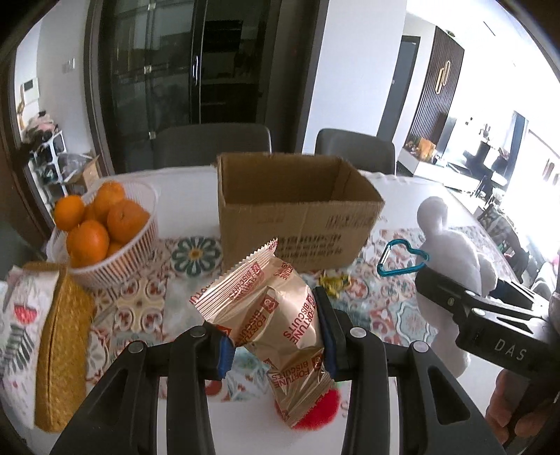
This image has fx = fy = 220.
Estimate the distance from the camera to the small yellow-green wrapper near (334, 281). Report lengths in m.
About 0.345 m.
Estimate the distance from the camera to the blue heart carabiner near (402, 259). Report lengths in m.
About 0.425 m.
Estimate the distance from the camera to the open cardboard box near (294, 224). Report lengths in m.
About 0.272 m.
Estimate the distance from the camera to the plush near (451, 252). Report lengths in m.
About 0.116 m.
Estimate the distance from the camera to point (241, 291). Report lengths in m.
About 0.090 m.
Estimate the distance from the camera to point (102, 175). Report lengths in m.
About 1.225 m.
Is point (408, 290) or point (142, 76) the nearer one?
Point (408, 290).
